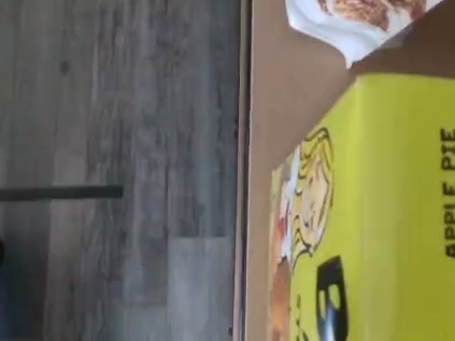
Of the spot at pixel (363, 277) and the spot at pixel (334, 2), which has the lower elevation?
the spot at pixel (334, 2)
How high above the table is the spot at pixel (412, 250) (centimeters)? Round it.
15 centimeters
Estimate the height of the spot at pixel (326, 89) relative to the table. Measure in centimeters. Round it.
0 centimeters
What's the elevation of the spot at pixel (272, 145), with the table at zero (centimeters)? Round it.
0 centimeters
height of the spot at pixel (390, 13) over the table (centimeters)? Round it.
6 centimeters
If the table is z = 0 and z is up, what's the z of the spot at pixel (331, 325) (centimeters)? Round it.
13 centimeters
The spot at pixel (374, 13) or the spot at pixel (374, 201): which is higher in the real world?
the spot at pixel (374, 201)
